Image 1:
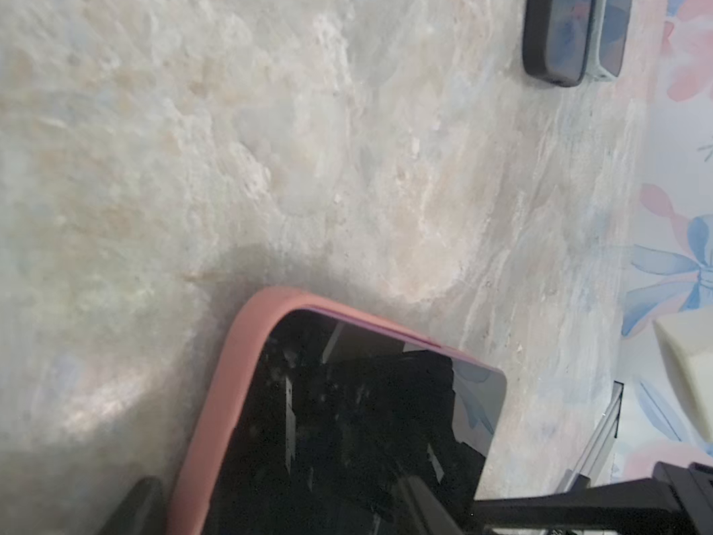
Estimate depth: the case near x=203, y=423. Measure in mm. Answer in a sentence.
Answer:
It's about 96 mm away.
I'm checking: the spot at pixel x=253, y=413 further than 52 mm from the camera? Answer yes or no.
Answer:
Yes
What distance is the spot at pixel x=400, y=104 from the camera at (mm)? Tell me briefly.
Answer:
147 mm or so.
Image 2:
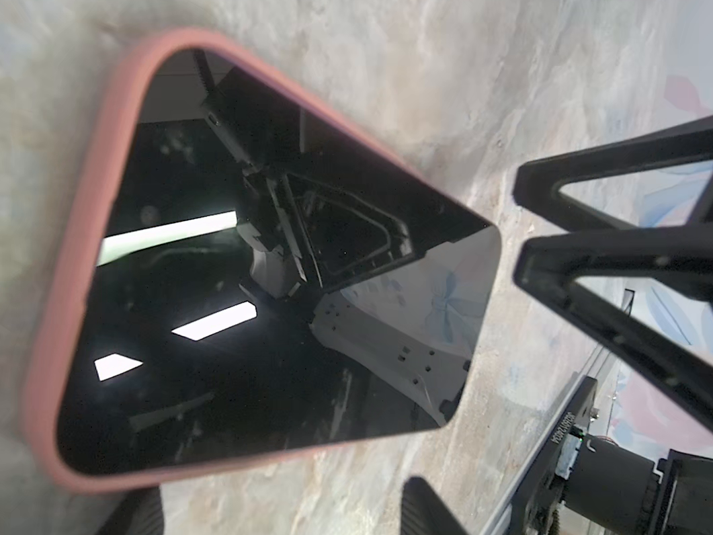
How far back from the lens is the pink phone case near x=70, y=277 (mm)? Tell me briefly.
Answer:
63 mm from the camera.
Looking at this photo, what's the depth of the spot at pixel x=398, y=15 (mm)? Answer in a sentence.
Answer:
It's roughly 127 mm from the lens.
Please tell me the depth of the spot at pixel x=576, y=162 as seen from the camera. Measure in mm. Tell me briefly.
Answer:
171 mm or so.
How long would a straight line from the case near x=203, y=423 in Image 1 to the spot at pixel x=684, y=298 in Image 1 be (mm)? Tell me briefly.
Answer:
Roughly 682 mm in a straight line.
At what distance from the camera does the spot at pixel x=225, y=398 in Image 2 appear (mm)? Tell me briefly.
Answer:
Looks like 88 mm.
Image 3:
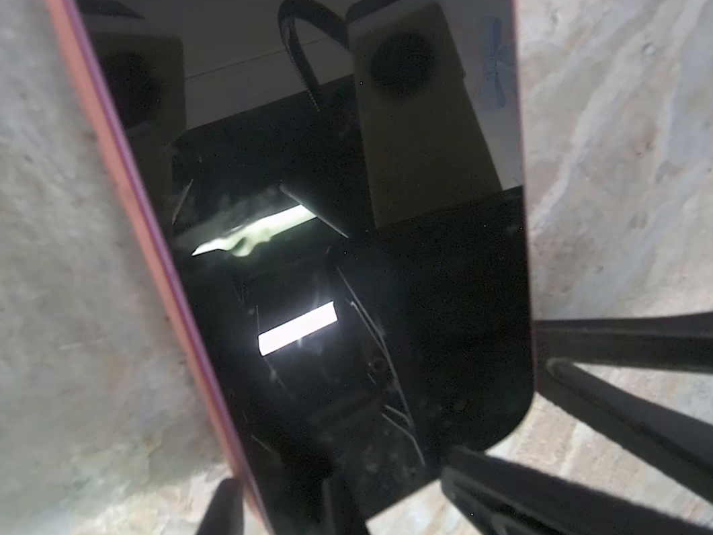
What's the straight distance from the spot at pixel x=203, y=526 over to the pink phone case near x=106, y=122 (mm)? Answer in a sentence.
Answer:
It's about 65 mm.
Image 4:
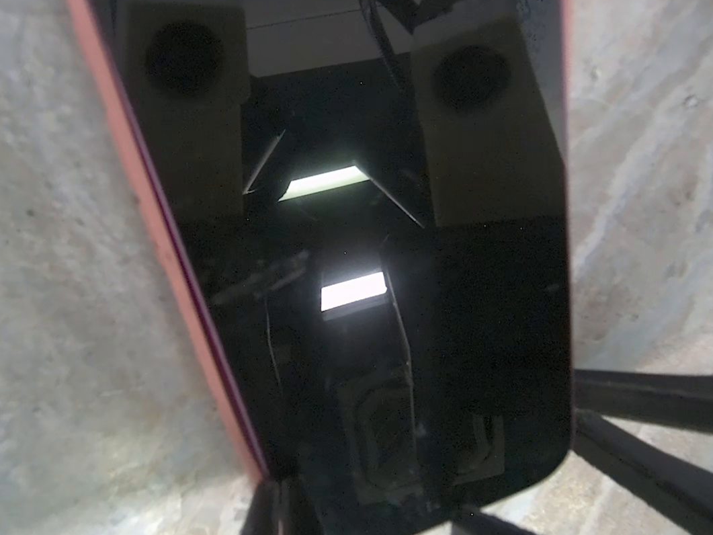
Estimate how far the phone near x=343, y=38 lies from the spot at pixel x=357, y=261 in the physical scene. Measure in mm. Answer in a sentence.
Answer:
The distance is about 38 mm.
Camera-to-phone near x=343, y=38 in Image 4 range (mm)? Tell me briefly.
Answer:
Approximately 77 mm.
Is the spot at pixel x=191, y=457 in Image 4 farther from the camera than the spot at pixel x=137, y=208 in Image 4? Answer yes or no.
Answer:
Yes
